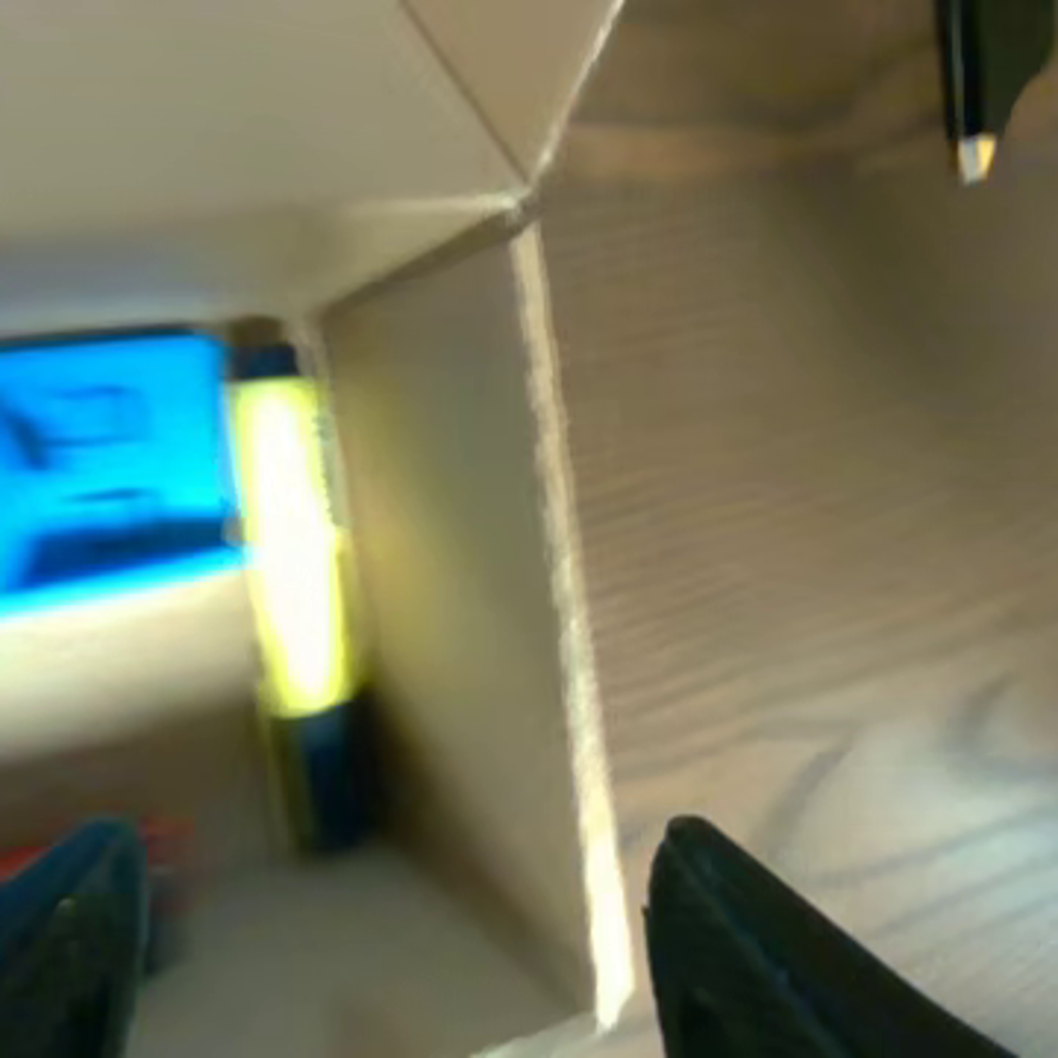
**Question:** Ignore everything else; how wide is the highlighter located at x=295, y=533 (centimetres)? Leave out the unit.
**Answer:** 2.2

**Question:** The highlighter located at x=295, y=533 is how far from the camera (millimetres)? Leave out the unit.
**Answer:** 214

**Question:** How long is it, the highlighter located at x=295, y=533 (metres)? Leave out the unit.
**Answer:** 0.119

